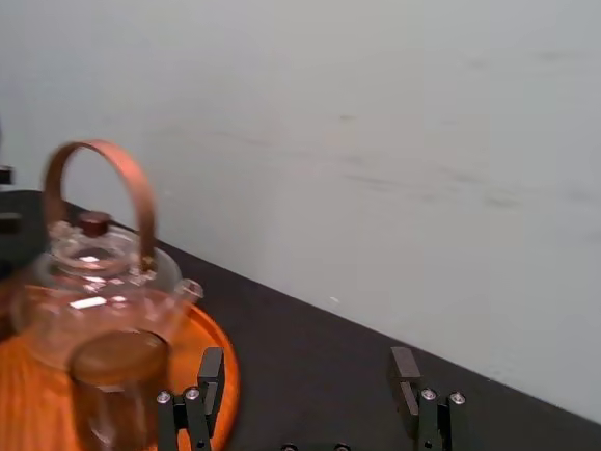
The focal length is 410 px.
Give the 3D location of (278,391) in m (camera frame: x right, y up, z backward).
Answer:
(-0.019, -0.144, -0.349)

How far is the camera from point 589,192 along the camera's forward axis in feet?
1.083

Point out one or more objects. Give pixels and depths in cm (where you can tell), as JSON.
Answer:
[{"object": "tray", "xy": [21, 419], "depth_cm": 28.6}, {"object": "glass", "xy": [115, 392]}]

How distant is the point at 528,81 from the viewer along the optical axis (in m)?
0.337

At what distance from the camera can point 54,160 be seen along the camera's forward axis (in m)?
0.343

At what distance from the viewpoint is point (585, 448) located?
0.322 meters

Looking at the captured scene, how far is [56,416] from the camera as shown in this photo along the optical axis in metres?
0.292

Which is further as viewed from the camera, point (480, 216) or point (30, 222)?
point (30, 222)

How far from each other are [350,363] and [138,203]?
0.246 metres

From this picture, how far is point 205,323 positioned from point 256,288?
0.124 m

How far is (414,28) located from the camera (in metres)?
0.378

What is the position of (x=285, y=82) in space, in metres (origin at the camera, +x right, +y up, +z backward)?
(-0.017, 0.161, -0.464)

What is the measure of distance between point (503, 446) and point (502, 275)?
0.474 feet

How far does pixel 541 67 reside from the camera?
33.0 centimetres

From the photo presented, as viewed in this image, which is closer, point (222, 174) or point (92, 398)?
point (92, 398)

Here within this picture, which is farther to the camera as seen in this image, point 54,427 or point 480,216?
point 480,216

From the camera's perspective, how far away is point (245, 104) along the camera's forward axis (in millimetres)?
503

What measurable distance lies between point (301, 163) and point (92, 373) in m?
0.308
